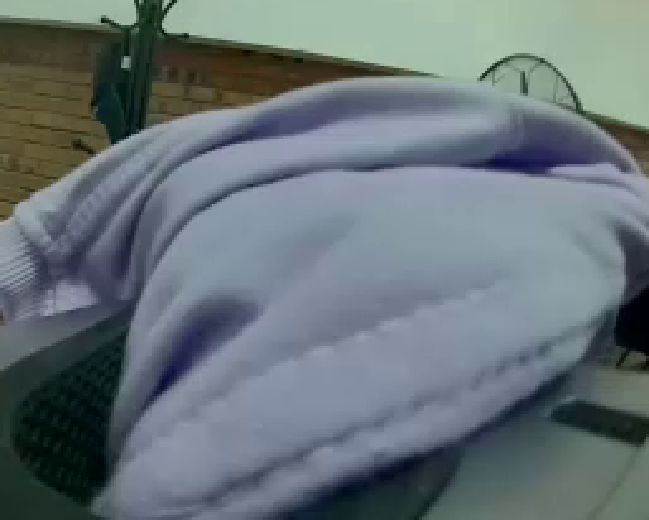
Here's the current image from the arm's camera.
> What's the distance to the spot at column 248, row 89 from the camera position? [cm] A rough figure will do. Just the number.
119
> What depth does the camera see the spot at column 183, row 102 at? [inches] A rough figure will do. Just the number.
44
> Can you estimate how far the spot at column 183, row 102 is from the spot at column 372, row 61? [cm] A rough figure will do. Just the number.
65
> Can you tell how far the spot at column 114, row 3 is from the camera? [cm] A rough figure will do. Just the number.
84
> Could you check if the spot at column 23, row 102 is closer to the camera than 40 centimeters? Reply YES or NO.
NO
